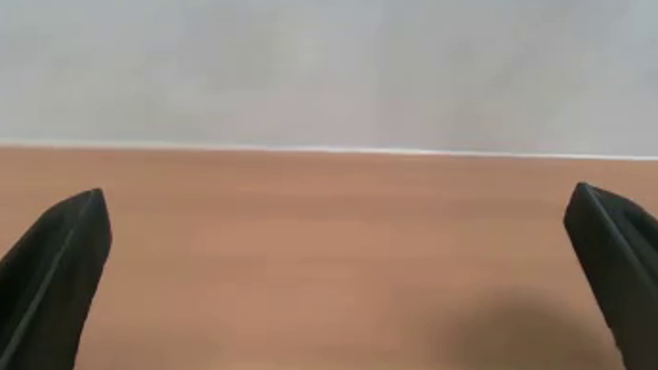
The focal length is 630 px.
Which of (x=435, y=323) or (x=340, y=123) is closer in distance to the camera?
(x=435, y=323)

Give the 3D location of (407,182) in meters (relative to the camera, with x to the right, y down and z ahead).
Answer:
(0.095, -0.003, 0.762)

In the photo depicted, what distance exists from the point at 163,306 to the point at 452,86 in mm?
442

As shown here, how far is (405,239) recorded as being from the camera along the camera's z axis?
0.67 metres

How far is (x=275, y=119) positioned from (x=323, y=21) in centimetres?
13.8

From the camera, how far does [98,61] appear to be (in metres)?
0.72

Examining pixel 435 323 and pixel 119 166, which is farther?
pixel 119 166

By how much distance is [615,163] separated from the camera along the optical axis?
0.84 meters

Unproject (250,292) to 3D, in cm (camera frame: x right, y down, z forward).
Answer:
(-7.5, 10.3, 57.8)

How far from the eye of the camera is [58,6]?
681mm

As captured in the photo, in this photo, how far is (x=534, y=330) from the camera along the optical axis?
57.3 centimetres

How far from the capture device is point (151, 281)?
0.58 m

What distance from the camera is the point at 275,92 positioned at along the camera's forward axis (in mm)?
762

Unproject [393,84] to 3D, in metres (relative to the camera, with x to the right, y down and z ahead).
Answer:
(0.078, -0.121, 0.768)

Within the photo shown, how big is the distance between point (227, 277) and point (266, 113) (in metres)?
0.26

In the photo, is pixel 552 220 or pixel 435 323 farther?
pixel 552 220

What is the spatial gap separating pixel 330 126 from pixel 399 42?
0.14m

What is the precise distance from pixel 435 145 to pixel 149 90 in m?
0.37

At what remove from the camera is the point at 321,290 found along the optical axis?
58.8cm

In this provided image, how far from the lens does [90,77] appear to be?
733 mm

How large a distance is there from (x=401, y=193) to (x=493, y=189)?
0.12 meters
